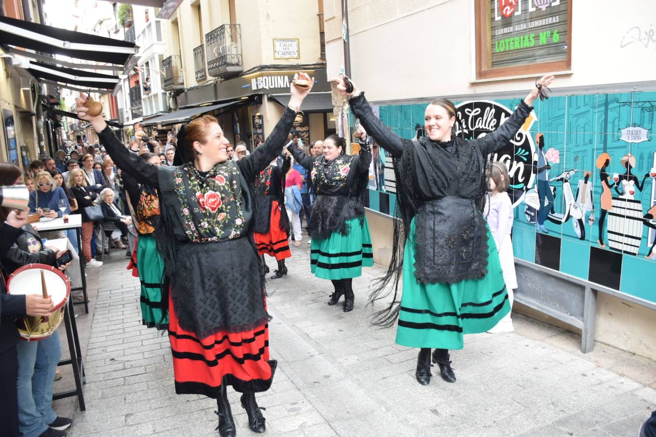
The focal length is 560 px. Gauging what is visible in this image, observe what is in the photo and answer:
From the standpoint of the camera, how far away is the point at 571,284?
4.38m

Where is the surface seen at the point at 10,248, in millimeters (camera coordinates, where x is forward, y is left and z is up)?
(2932, 1651, -155)

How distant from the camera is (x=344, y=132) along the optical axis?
8.13m

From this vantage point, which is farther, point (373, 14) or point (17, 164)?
point (17, 164)

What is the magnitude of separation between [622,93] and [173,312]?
3215 mm

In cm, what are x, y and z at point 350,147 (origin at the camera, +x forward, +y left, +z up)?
(798, -31, 100)

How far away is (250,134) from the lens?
17375 millimetres

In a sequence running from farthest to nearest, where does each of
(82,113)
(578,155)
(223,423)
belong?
(578,155)
(223,423)
(82,113)

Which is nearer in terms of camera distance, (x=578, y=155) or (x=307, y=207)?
(x=578, y=155)

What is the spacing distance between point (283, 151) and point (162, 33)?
21.2 m

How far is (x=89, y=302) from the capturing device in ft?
21.5

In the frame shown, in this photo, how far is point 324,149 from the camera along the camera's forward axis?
5605 millimetres

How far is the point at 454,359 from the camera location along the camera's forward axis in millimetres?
4266

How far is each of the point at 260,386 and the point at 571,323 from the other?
2.56 meters

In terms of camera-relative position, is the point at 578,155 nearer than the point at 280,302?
Yes

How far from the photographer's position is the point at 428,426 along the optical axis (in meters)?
3.31

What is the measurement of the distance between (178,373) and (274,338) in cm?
189

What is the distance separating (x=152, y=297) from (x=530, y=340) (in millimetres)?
3074

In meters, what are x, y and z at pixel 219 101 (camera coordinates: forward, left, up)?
(17.27, 3.31, 3.58)

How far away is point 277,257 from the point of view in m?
6.85

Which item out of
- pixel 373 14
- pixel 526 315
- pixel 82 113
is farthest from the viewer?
pixel 373 14

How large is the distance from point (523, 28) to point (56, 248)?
4.14m

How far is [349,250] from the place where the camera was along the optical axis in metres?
5.59
